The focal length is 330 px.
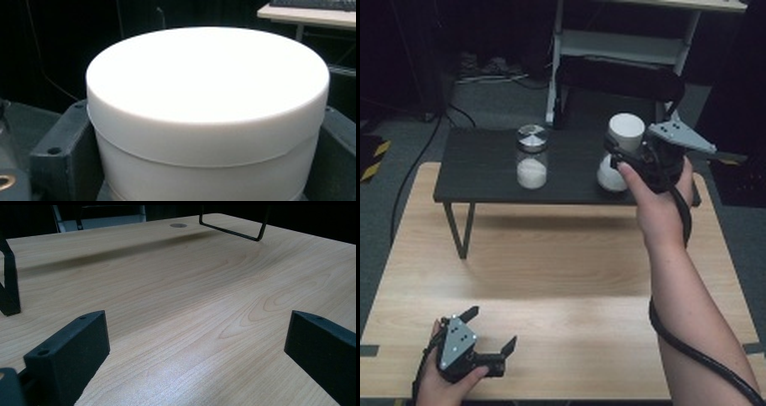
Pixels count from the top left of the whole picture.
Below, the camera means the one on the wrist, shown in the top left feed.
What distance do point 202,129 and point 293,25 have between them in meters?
2.223

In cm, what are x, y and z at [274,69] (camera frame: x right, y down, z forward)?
(2.3, -0.8, 7.8)

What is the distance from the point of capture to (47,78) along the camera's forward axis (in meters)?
1.318

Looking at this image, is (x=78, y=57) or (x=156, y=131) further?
(x=78, y=57)

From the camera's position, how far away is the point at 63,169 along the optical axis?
7.0 cm

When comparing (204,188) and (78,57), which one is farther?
(78,57)

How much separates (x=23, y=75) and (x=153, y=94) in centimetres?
140.1

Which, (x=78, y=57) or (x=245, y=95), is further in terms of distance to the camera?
(x=78, y=57)

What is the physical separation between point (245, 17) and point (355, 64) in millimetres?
771

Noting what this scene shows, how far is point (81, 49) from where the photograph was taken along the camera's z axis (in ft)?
4.061

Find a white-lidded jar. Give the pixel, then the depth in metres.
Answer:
(208, 142), 0.062 metres

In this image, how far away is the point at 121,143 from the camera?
0.226ft

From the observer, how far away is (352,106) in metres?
0.701

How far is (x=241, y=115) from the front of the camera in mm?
62

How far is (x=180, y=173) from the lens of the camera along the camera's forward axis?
66 millimetres

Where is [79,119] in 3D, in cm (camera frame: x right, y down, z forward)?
(-2.6, 0.5, 8.4)

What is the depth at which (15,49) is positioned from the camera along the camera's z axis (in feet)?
4.196
